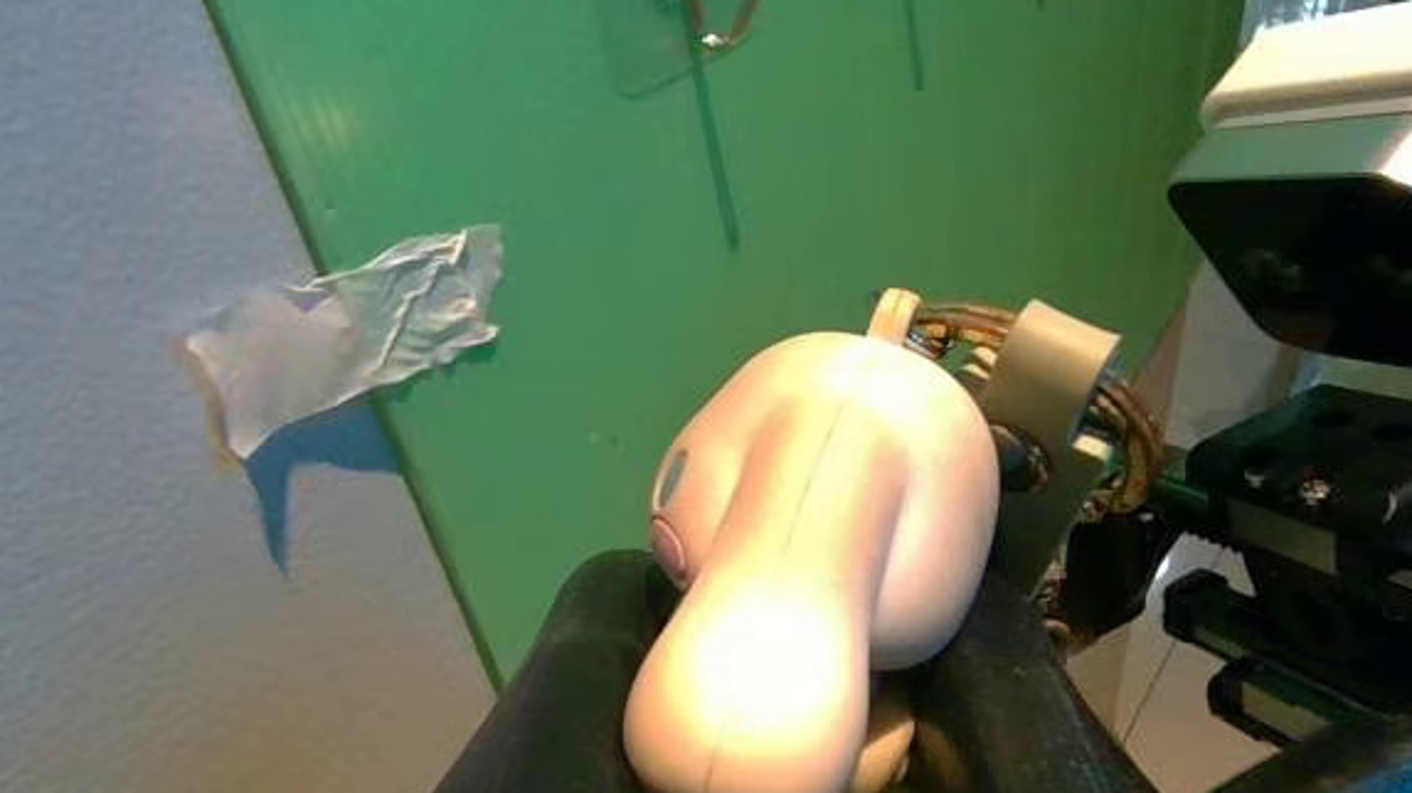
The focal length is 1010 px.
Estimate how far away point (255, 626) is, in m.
0.20
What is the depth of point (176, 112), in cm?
16.3
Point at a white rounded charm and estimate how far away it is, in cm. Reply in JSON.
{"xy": [809, 562], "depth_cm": 6.8}
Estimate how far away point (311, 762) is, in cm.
22.4
